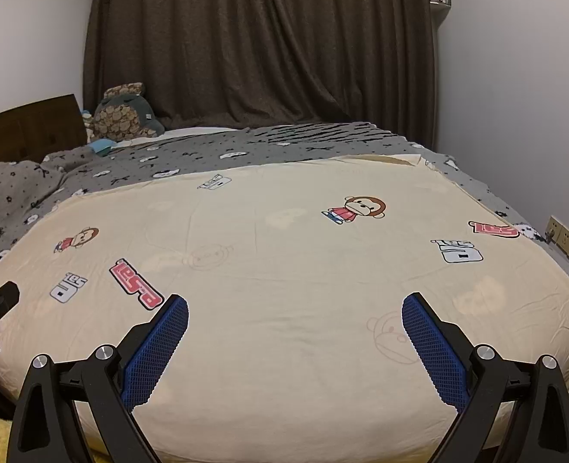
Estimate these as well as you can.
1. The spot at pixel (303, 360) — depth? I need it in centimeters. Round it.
Around 22 centimeters.
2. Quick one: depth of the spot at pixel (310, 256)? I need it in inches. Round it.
Around 14 inches.
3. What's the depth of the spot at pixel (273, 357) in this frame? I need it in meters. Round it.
Around 0.23 meters.
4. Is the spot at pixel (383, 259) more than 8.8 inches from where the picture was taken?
Yes.
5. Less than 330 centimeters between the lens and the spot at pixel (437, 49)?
Yes.
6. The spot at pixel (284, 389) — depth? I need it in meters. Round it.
Around 0.20 meters.
